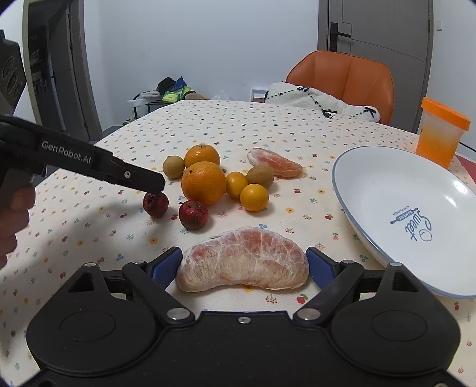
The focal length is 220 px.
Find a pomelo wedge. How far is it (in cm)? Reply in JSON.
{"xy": [243, 263], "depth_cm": 14.2}
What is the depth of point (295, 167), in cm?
23.7
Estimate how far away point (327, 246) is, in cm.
16.7
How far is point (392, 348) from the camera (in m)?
0.035
